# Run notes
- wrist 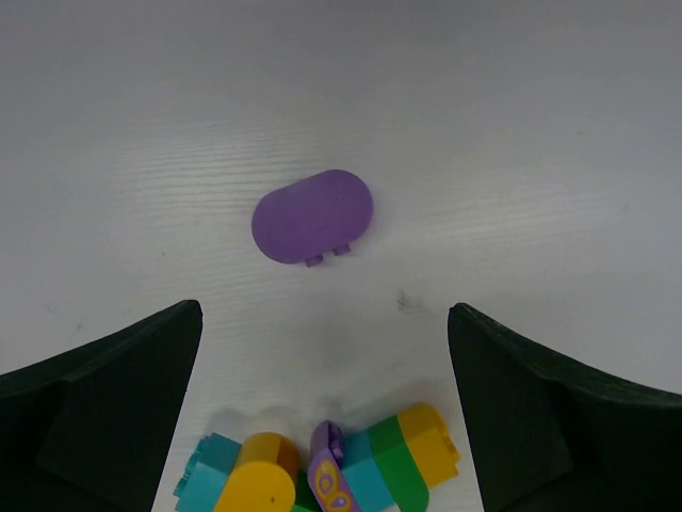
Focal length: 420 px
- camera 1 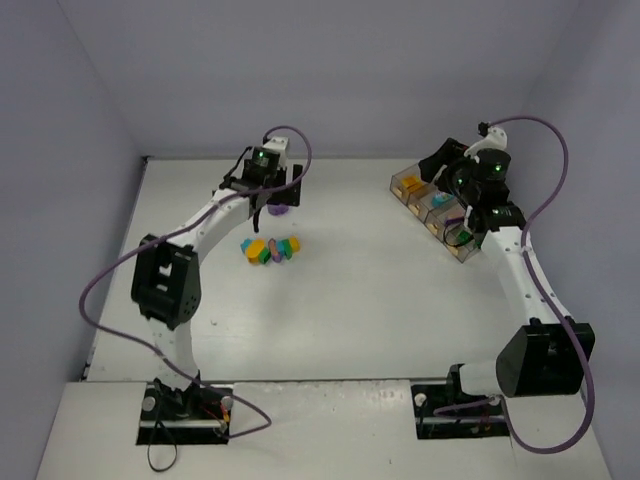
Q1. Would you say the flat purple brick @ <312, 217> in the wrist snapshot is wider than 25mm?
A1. Yes.

